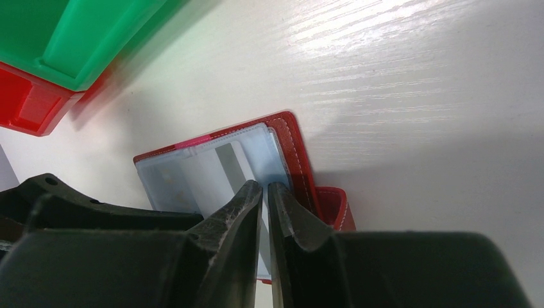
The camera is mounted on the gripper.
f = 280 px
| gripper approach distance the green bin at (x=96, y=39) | 58 mm |
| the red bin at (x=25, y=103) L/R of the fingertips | left |
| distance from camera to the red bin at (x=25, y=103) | 215 mm |
